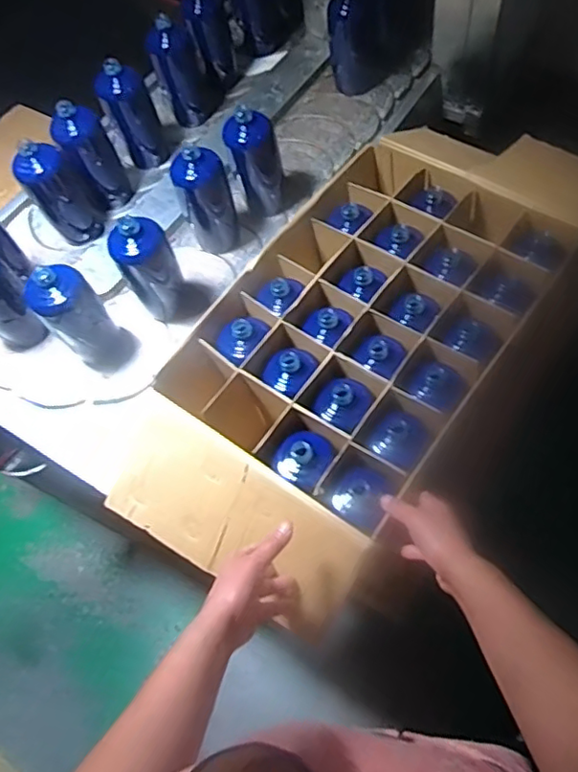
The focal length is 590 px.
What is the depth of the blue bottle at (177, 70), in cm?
112.6
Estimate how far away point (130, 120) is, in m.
1.04
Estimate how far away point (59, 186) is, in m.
0.95
